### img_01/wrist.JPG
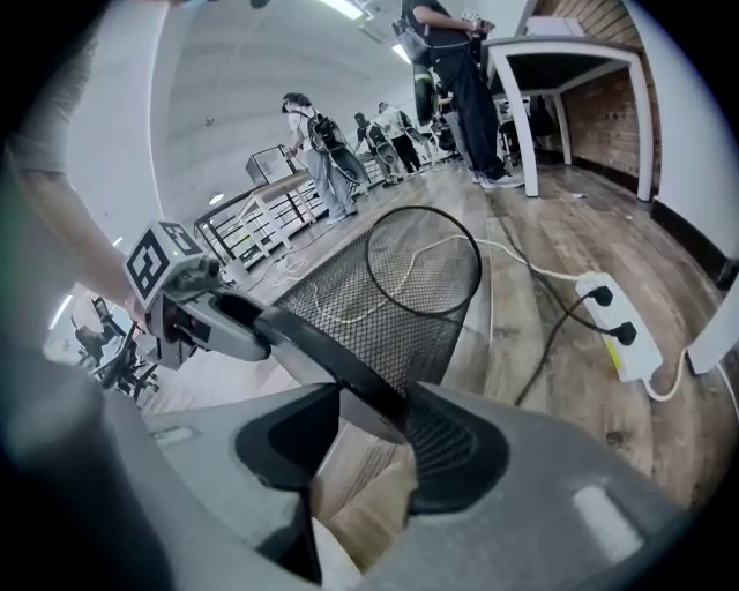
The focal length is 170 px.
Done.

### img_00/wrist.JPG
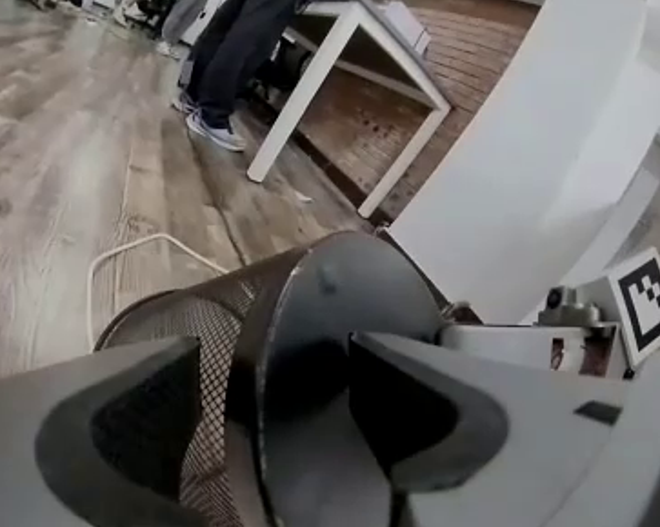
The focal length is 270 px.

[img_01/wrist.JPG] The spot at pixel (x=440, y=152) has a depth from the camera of 359 cm.
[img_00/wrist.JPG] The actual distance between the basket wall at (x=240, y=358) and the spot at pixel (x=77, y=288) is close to 38 cm.
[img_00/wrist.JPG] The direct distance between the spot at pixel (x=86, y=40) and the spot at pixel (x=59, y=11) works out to 132 cm.
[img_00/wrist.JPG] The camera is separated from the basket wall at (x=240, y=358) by 11 cm.
